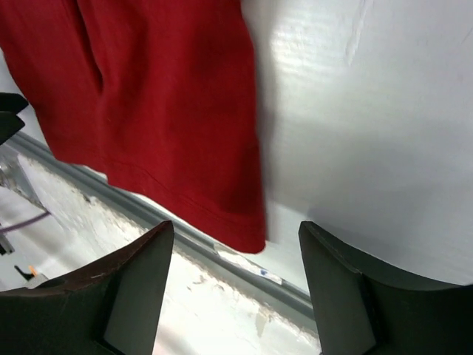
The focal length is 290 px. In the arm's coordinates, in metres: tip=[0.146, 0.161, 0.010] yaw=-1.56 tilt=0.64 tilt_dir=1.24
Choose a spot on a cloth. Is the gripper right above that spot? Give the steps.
Cloth: pixel (138, 86)
Where the gripper would land: (252, 208)
Error right in the image ≈ -0.073 m
Error up in the image ≈ 0.054 m
Image right, in the arm's axes = (cos(yaw), sin(yaw)) = (cos(-1.56), sin(-1.56)) = (0.011, -1.000)
Image up, in the arm's axes = (-sin(yaw), cos(yaw)) = (1.000, 0.011)
Move = error right × image right + error up × image up = -0.073 × (0.011, -1.000) + 0.054 × (1.000, 0.011) = (0.053, 0.074) m
New position = tip + move = (0.146, 0.161) + (0.053, 0.074) = (0.199, 0.235) m
Distance to move = √(0.053² + 0.074²) = 0.091 m
Lined up (within 0.02 m)? 0.091 ≥ 0.02, so no
